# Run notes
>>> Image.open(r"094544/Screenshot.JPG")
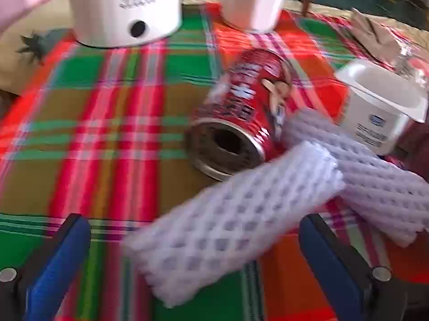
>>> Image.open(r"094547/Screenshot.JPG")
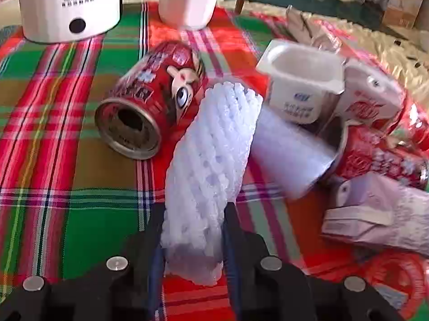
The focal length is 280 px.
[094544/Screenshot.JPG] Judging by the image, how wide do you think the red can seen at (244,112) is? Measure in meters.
The red can seen at (244,112): about 0.046 m.

